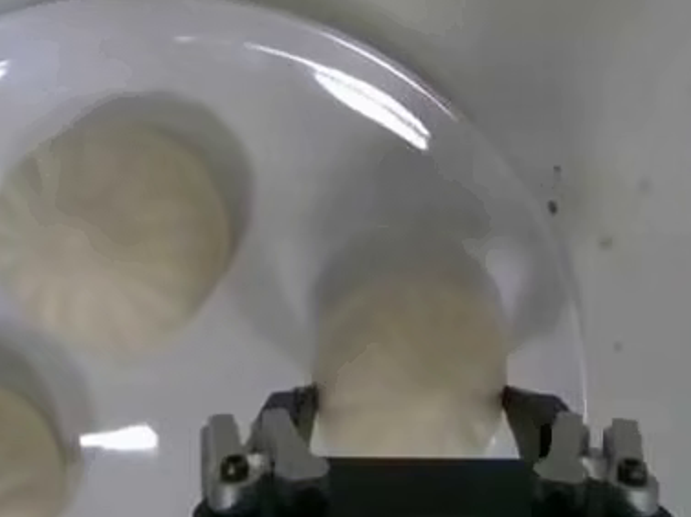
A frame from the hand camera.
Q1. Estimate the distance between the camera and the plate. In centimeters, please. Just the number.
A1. 24.0

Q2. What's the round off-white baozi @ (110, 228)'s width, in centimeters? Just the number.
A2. 8.1

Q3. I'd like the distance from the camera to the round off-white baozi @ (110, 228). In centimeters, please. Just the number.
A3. 20.9

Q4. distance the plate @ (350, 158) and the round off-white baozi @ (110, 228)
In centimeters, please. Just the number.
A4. 9.3

